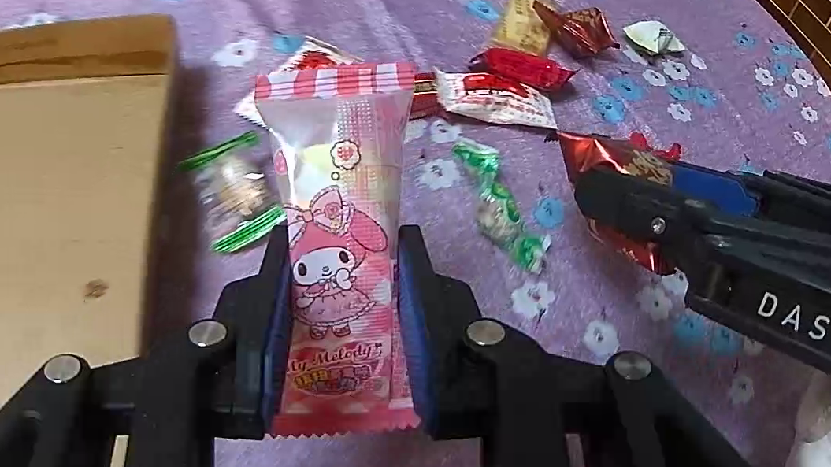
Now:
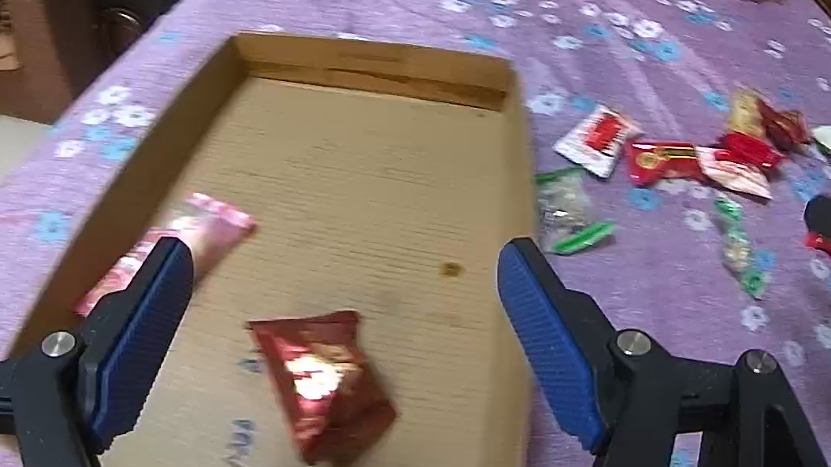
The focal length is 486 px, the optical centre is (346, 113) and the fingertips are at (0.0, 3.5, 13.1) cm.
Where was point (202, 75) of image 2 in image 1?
out of view
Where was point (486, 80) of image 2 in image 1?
[140, 44]
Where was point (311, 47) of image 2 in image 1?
out of view
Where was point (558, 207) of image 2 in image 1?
[214, 193]
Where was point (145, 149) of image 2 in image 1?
out of view
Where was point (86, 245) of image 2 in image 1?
out of view
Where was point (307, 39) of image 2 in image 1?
out of view
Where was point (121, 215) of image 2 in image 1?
out of view
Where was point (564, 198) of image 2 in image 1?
[222, 181]
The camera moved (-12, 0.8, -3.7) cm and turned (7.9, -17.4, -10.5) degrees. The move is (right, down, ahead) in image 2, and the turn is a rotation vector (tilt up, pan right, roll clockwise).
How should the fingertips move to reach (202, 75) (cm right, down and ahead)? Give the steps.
In image 1: out of view, so can't triangulate
Depth by eye ≈ 31.3 cm
Right of the camera ≈ -9.6 cm
Down from the camera ≈ -2.5 cm
Offset = (right, down, depth) − fingertips = (-9.6, -2.5, 31.3) − (0.0, 3.5, 13.1) = (-9.6, -6.0, 18.2) cm
Would the fingertips close on that exact spot? no
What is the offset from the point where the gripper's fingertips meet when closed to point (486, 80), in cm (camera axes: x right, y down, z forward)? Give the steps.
In image 1: (140, 44)
Lens distortion: too large to triangulate
Depth by eye ≈ 32.0 cm
Right of the camera ≈ 9.5 cm
Down from the camera ≈ -2.2 cm
Offset = (right, down, depth) − fingertips = (9.5, -2.2, 32.0) − (0.0, 3.5, 13.1) = (9.5, -5.7, 18.9) cm
Would the fingertips close on that exact spot? no
